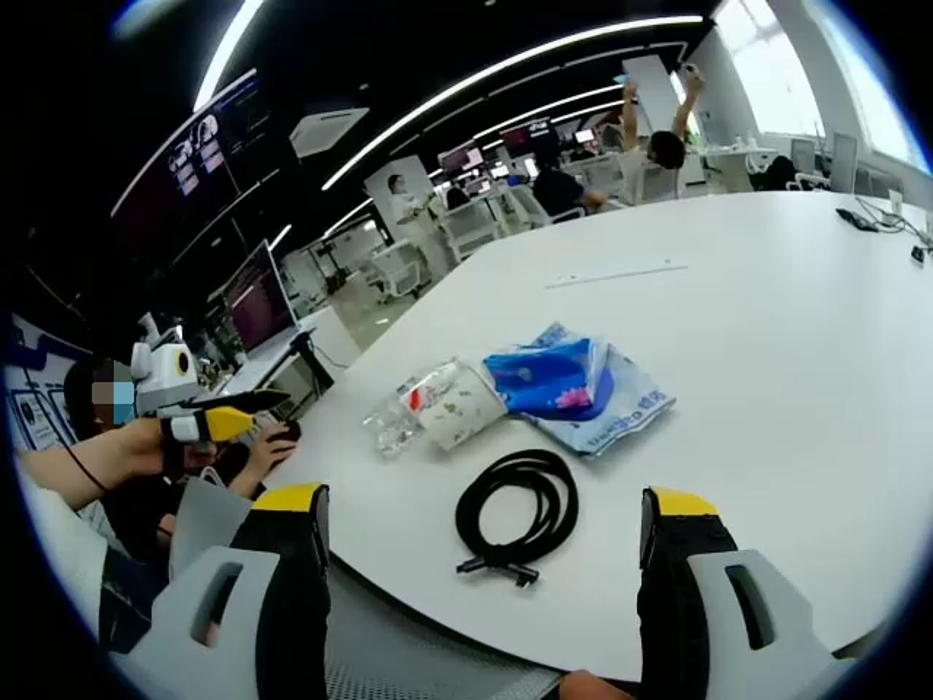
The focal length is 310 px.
real length of the paper cup located at 468,407: 85 mm
the paper cup located at 468,407 - width: 56 mm
sensor-to-paper cup located at 468,407 distance: 314 mm
